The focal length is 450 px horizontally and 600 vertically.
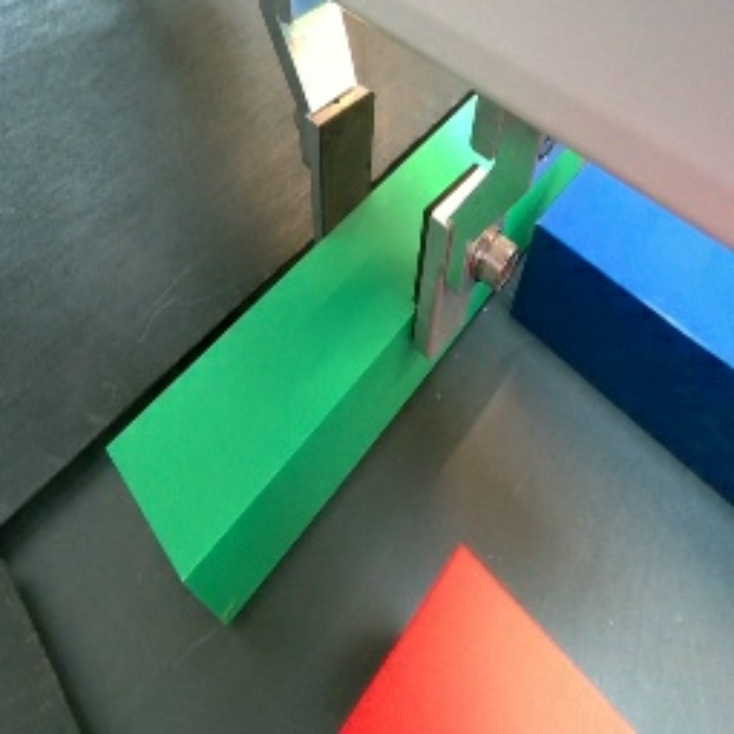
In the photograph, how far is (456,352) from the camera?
17.7cm

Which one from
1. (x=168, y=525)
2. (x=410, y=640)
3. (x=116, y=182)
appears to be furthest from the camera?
(x=116, y=182)

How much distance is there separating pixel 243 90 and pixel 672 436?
0.604 feet

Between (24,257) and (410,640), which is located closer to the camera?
(410,640)

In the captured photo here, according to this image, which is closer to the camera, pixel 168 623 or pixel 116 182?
pixel 168 623

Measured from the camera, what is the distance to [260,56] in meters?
0.182

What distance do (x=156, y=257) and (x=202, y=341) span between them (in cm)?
2.9

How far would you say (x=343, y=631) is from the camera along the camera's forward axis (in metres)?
0.132

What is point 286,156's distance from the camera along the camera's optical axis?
18.7 cm

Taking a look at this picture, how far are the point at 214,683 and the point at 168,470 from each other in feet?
0.169

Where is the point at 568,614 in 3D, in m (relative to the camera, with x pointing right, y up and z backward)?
(0.060, -0.055, -0.134)

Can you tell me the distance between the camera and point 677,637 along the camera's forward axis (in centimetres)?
13.1

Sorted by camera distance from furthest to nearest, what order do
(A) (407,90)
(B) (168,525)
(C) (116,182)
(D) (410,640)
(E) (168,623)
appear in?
(A) (407,90)
(C) (116,182)
(E) (168,623)
(B) (168,525)
(D) (410,640)

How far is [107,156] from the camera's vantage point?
0.503 ft

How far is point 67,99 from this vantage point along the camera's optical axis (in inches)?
5.80

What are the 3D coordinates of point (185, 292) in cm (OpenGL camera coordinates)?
(-6.8, 2.1, -16.6)

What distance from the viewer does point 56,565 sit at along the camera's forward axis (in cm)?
14.0

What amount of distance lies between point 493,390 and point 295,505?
0.083 meters

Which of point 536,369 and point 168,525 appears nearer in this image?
point 168,525

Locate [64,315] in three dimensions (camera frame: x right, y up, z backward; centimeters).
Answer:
(-10.1, 1.3, -14.7)

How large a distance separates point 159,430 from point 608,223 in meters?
0.149

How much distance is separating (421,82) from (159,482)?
0.189m

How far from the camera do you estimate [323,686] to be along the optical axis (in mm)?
126
